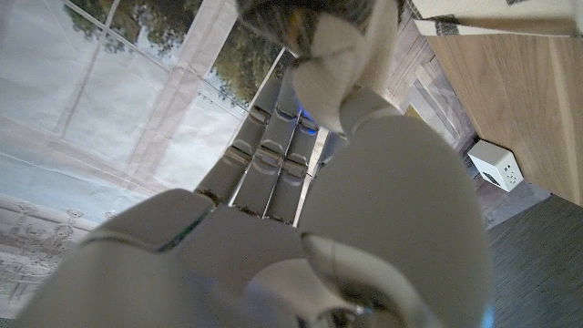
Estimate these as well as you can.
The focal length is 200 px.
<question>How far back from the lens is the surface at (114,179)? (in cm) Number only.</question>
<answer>32.8</answer>
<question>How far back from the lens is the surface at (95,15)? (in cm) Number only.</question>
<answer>24.5</answer>
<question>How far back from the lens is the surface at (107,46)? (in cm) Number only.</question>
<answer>25.9</answer>
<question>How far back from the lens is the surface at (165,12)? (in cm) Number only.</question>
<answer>26.0</answer>
